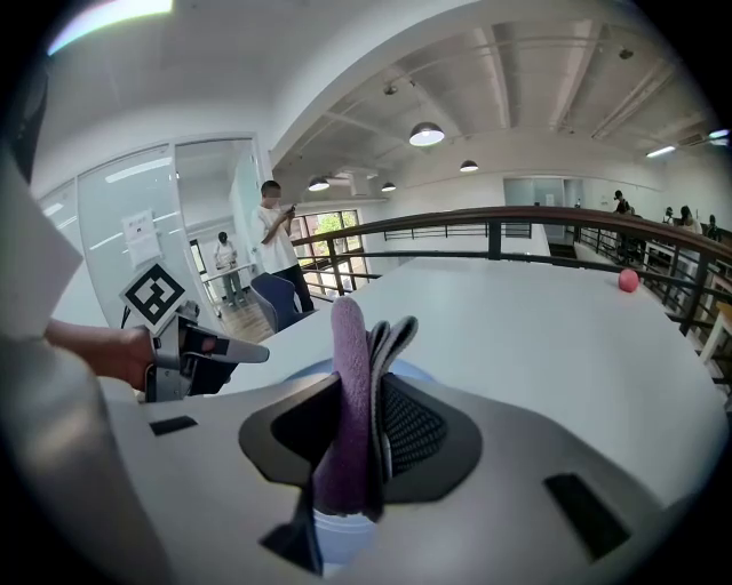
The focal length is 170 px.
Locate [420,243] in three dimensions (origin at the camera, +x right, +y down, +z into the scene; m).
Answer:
(2.249, -1.870, 6.851)

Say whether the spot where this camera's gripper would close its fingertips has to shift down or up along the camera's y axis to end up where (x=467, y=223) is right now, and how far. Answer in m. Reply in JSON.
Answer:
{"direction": "up", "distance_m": 0.394}

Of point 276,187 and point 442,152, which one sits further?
point 442,152

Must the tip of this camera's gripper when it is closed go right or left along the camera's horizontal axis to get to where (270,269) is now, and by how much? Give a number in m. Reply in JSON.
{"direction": "left", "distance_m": 0.927}

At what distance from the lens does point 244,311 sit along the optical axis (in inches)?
120.66

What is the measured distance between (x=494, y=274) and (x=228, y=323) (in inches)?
146.74

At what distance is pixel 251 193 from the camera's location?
6.051 feet

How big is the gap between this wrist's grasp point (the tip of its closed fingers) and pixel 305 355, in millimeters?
273

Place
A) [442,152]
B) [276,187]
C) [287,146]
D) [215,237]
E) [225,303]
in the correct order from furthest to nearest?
[442,152] → [225,303] → [215,237] → [287,146] → [276,187]

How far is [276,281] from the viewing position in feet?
3.832

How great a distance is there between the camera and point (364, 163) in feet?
16.992

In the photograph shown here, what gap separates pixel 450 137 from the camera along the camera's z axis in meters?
3.944

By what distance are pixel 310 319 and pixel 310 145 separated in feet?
16.731

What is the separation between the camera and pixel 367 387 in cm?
9.4

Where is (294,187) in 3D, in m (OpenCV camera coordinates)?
(-2.098, -2.969, 4.430)

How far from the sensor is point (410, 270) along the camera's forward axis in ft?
2.435

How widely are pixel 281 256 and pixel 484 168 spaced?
6378 millimetres

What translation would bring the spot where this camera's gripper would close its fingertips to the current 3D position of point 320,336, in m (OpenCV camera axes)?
(-0.100, 0.060, 0.288)

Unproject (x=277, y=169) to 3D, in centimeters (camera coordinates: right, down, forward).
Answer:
(-248.4, -334.9, 395.5)

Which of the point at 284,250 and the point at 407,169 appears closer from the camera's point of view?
the point at 284,250

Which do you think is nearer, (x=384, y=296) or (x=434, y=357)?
(x=434, y=357)

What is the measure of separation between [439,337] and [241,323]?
10.625 feet

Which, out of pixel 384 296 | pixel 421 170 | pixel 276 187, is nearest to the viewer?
pixel 384 296

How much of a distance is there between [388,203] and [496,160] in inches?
171.74

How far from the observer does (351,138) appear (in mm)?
3719

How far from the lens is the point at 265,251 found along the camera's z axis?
1.516 m

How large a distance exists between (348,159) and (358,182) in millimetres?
1449
